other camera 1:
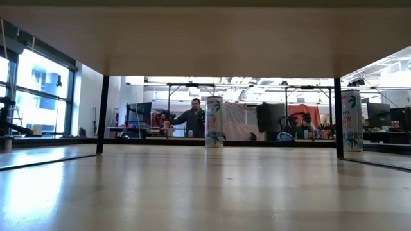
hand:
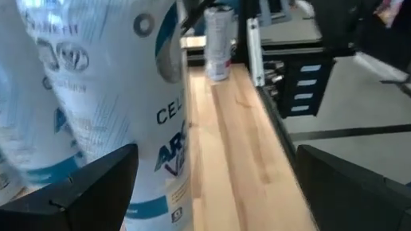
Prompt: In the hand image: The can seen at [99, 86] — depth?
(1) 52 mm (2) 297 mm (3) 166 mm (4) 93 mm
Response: (4)

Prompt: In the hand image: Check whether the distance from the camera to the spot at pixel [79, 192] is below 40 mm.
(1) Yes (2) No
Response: (2)

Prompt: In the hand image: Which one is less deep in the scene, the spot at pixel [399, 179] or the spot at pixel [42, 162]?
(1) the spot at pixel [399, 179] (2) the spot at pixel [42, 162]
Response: (2)

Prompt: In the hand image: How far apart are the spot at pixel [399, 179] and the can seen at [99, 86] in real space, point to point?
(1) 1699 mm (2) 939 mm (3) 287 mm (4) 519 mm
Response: (1)

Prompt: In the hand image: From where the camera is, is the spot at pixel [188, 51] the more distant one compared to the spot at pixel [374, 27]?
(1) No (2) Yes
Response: (1)

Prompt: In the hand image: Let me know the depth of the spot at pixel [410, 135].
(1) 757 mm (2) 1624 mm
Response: (2)

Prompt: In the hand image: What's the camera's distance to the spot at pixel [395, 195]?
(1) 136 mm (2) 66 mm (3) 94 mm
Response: (2)

